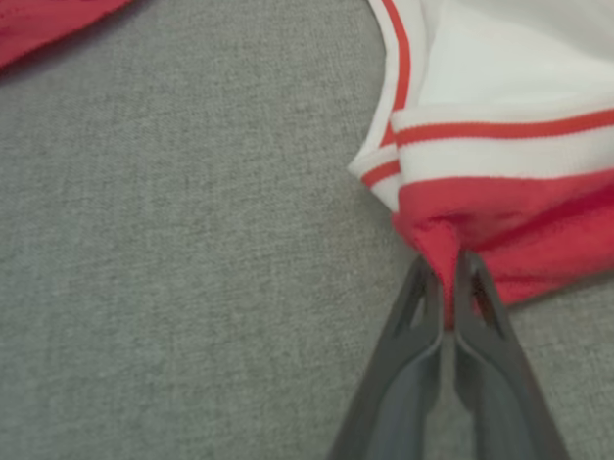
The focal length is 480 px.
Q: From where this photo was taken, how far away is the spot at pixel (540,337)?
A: approximately 0.100m
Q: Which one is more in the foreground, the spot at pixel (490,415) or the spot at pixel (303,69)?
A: the spot at pixel (490,415)
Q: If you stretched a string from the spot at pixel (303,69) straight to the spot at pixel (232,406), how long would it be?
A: approximately 0.107m
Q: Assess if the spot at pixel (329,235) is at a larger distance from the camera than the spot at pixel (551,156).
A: yes
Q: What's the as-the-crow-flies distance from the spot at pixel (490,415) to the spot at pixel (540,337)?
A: approximately 0.044m
